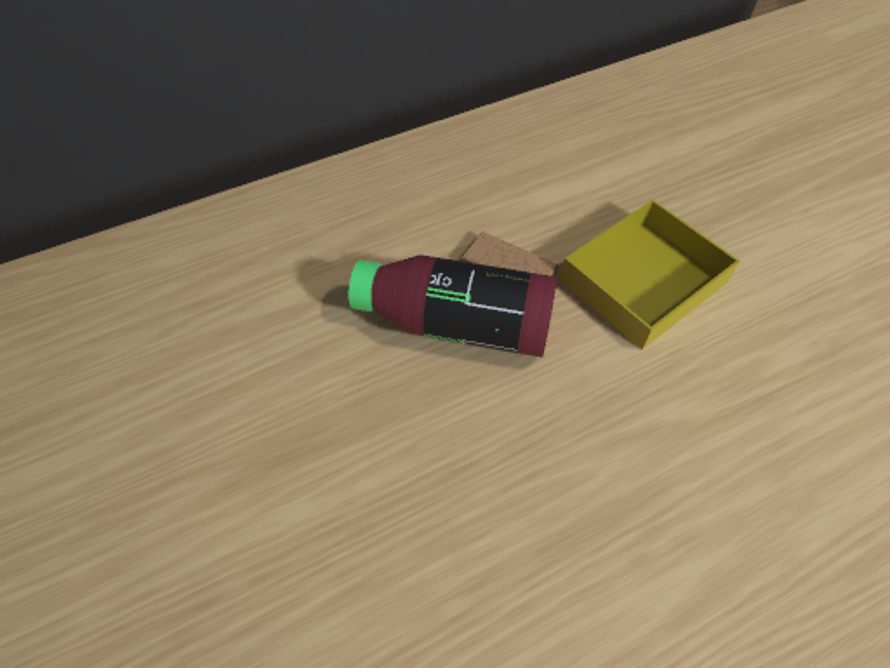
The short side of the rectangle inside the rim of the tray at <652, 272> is 0.068 m.
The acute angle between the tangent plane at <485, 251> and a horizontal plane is 0 deg.
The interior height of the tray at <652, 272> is 0.020 m.
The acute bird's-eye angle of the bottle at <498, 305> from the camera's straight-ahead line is 76 deg.
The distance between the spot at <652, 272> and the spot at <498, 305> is 0.130 m.
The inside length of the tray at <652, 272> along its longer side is 0.080 m.
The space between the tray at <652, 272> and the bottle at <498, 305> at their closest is 0.022 m.
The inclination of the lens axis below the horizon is 56 deg.
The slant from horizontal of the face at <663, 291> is 0 deg.
